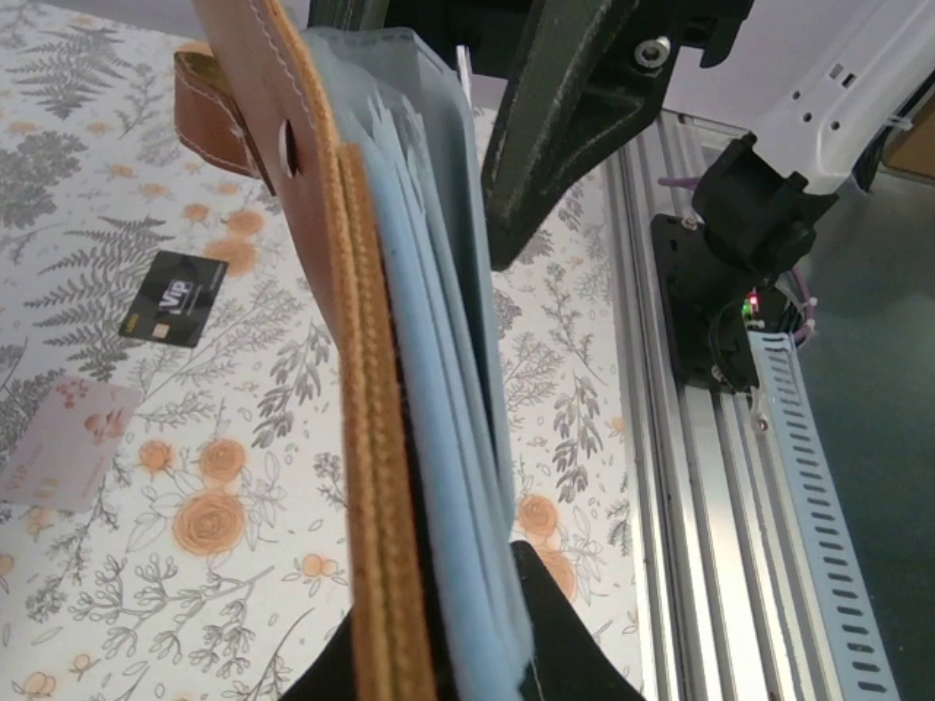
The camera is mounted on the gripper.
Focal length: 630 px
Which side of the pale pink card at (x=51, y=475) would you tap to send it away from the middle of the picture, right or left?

Right

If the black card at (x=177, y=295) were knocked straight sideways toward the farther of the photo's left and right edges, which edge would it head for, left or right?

Right

